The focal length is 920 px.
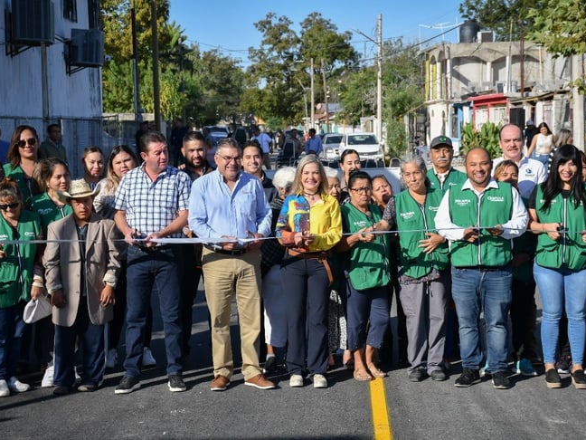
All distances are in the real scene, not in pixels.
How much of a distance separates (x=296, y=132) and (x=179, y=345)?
3015cm

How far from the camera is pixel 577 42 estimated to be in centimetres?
1586

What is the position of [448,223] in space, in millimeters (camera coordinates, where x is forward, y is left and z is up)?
(7649, -1284, -26)

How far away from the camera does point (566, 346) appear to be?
8.09 m

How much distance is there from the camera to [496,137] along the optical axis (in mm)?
30368

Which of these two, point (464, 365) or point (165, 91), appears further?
point (165, 91)

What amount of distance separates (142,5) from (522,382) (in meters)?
42.9

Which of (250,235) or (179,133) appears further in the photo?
(179,133)

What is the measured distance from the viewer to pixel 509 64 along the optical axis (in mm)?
56298

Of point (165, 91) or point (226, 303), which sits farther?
point (165, 91)

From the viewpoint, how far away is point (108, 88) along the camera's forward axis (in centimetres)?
5582

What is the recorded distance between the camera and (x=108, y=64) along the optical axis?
169 feet

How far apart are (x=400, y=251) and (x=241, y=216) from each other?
1425 millimetres

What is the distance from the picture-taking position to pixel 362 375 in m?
7.98

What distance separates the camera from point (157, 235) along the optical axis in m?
7.66

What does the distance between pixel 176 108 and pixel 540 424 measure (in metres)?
56.6

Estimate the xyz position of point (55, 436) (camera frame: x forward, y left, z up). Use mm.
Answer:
(6526, 1672, -1526)

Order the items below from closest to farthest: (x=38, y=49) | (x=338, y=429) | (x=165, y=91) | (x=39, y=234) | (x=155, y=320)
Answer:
(x=338, y=429) < (x=39, y=234) < (x=155, y=320) < (x=38, y=49) < (x=165, y=91)

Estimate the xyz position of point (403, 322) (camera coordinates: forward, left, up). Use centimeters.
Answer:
(849, -102, -94)

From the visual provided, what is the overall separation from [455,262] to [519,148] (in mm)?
1886

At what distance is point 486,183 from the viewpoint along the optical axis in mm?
7647

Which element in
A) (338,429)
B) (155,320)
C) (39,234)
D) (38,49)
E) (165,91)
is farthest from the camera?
(165,91)

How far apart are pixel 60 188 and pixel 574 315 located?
4.52m
